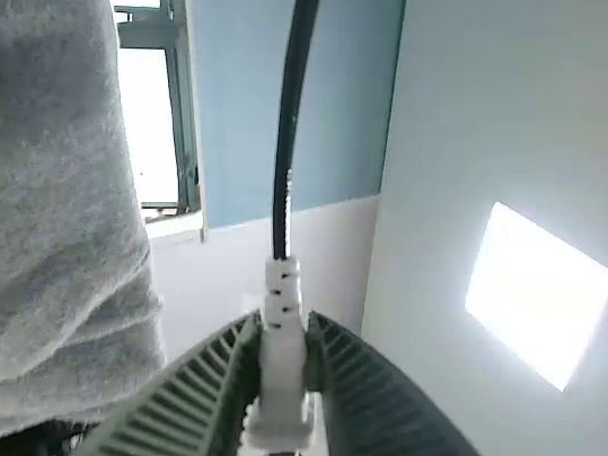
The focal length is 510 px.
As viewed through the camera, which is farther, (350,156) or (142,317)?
(350,156)

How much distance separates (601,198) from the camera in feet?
5.413

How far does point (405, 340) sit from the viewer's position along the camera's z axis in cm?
290.3

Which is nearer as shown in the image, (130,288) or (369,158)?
(130,288)

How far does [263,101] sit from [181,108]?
0.352m

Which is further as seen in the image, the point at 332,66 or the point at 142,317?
the point at 332,66

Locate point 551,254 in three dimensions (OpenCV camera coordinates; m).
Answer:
(0.880, 0.094, 1.830)

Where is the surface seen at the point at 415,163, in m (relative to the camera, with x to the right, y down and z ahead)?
(0.546, -0.317, 2.488)

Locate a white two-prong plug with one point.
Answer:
(275, 384)

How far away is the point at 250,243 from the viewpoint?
99.77 inches

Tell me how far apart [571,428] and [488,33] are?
152.1 cm

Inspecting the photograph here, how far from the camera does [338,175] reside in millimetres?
2642

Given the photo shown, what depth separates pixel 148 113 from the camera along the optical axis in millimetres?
2089

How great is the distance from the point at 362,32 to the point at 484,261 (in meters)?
1.142

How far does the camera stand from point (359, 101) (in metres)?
2.470

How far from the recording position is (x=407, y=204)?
2.619 metres

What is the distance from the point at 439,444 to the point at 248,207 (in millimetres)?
2388

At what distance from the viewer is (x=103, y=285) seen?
0.378 meters
